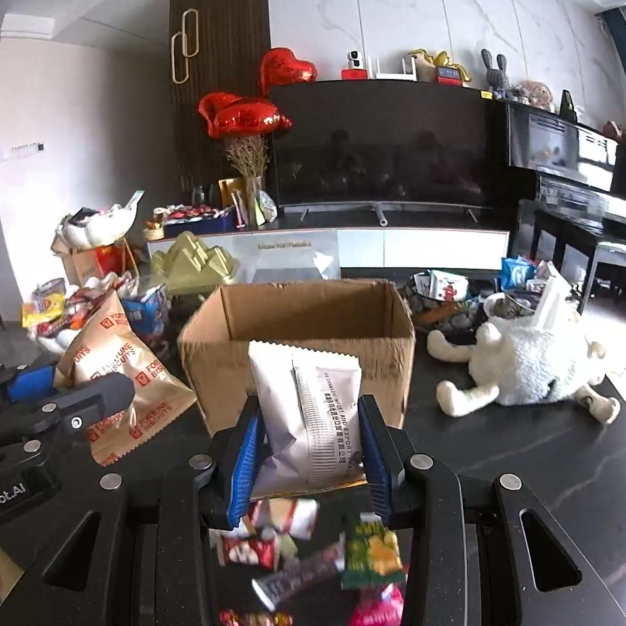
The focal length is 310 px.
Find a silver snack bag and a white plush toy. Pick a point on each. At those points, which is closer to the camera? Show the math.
Silver snack bag: pixel (310, 405), depth ≈ 10.4 cm
White plush toy: pixel (530, 370), depth ≈ 32.5 cm
Comparison: 10.4 < 32.5
Closer to the camera: silver snack bag
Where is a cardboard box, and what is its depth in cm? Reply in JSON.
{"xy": [225, 370], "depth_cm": 29.8}
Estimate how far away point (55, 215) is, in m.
1.679
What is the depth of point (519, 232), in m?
1.263
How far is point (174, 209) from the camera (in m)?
1.591
